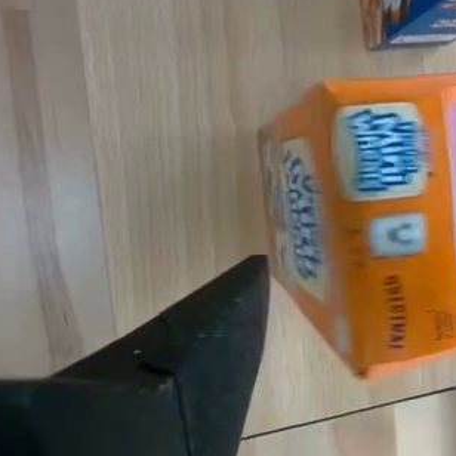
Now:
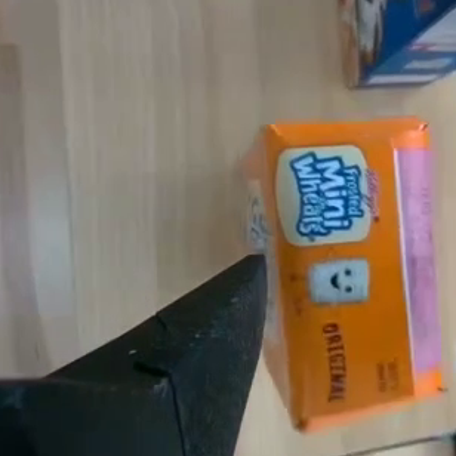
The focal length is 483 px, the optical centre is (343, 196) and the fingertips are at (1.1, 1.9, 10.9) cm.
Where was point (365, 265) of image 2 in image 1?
[421, 219]
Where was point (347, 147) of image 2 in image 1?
[401, 103]
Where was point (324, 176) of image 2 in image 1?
[381, 133]
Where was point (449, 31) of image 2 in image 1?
out of view
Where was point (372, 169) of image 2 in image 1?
[426, 125]
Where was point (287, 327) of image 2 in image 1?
[347, 280]
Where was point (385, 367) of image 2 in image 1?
[442, 317]
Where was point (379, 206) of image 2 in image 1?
[433, 161]
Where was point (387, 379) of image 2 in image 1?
[443, 328]
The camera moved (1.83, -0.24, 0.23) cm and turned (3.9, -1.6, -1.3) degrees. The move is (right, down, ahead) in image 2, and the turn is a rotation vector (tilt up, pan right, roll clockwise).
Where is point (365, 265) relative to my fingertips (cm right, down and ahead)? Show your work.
Same point in image 1: (421, 219)
Lens distortion: small
Corrected for the turn = (421, 219) rotated by (-3.9, 1.6, 1.3) degrees = (434, 254)
Disparity in x = 434 − 365 = 69 px
Pixels from centre = 434 − 343 = 91 px
Depth = (focal length × move right − pixels from centre × move ahead) ÷ disparity = (483 × 1.83 − 91 × 0.23) ÷ 69 = (883.89 − 20.93) ÷ 69 = 862.96 ÷ 69 = 12.5 cm
Right of the camera = (x − centre x) × depth ÷ focal length = (365 − 343) × 12.5 ÷ 483 = 0.6 cm
Down from the camera = (y − centre y) × depth ÷ focal length = (265 − 196) × 12.5 ÷ 483 = 1.8 cm
From the fingertips = (right, down, depth) − fingertips = (0.6, 1.8, 12.5) − (1.1, 1.9, 10.9) = (-0.5, -0.1, 1.6) cm
Between the fingers? no
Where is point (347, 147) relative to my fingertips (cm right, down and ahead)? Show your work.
Same point in image 1: (401, 103)
Lens distortion: small
Corrected for the turn = (401, 103) rotated by (-3.9, 1.6, 1.3) degrees = (416, 138)
Disparity in x = 416 − 347 = 69 px
Pixels from centre = 416 − 343 = 73 px
Depth = (focal length × move right − pixels from centre × move ahead) ÷ disparity = (483 × 1.83 − 73 × 0.23) ÷ 69 = (883.89 − 16.79) ÷ 69 = 867.1 ÷ 69 = 12.6 cm
Right of the camera = (x − centre x) × depth ÷ focal length = (347 − 343) × 12.6 ÷ 483 = 0.1 cm
Down from the camera = (y − centre y) × depth ÷ focal length = (147 − 196) × 12.6 ÷ 483 = -1.3 cm
From the fingertips = (right, down, depth) − fingertips = (0.1, -1.3, 12.6) − (1.1, 1.9, 10.9) = (-1.0, -3.2, 1.7) cm
Between the fingers? no
